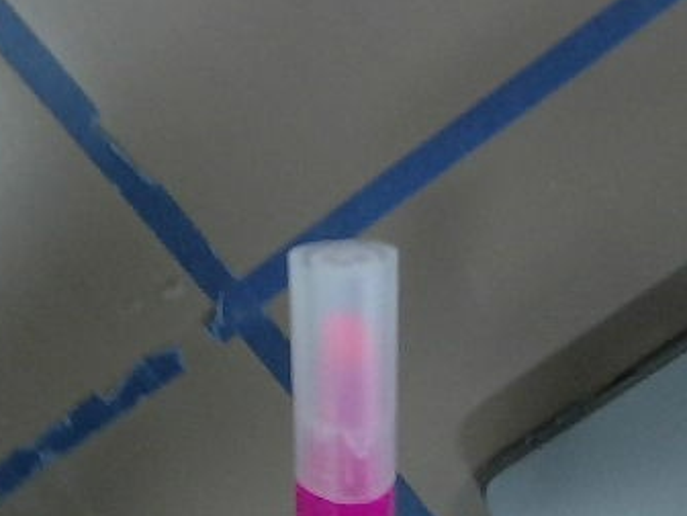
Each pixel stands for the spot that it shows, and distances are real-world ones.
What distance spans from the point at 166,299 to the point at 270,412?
0.04 meters

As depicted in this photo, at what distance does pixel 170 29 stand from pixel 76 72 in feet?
0.09

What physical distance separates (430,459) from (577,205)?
82 millimetres

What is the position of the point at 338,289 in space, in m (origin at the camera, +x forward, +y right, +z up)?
(0.138, -0.001, -0.005)

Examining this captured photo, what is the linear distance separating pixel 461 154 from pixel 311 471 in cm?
12.9

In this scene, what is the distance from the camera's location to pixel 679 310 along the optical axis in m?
0.27

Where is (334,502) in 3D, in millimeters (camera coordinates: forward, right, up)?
(143, -1, -37)

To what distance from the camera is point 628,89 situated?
253mm

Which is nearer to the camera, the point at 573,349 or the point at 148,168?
the point at 148,168

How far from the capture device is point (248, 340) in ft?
0.85

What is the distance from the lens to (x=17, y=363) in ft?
0.83

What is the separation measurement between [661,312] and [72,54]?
173 mm

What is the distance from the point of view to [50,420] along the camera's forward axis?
25.9 cm

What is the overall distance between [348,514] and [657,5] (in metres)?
0.17

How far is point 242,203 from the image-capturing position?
250 mm

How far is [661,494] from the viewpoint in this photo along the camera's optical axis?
27.5cm

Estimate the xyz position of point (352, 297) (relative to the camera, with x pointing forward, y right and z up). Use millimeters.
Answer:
(139, 1, -6)

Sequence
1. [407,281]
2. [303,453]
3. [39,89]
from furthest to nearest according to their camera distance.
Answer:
1. [407,281]
2. [39,89]
3. [303,453]

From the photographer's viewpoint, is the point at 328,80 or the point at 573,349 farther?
the point at 573,349

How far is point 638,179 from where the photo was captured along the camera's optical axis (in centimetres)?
25.9

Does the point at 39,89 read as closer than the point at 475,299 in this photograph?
Yes

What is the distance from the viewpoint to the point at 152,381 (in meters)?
0.26

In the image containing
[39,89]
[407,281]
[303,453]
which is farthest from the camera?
[407,281]
